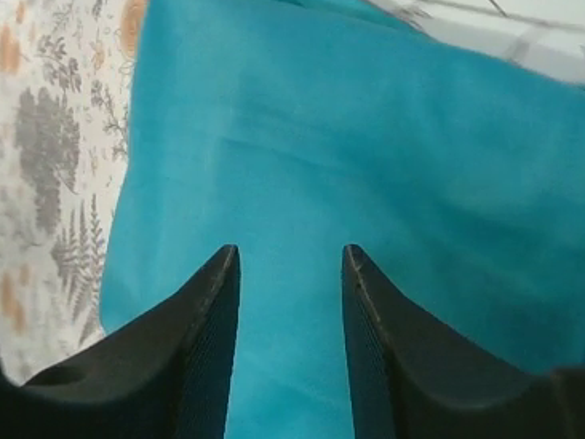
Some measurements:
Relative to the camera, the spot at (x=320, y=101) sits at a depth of 19 cm.
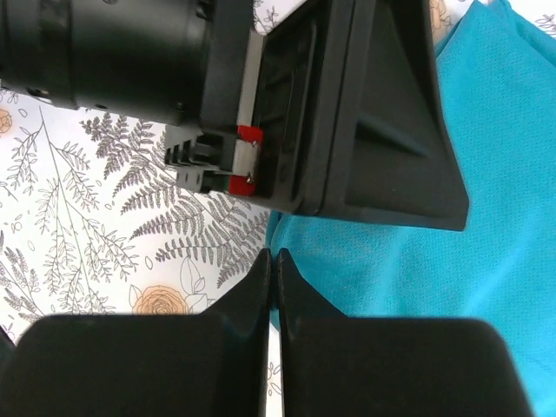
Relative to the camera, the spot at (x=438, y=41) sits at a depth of 19 cm.
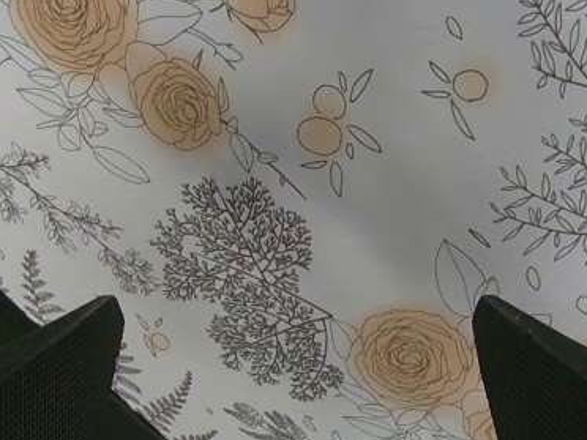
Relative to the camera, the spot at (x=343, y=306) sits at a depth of 19 cm.
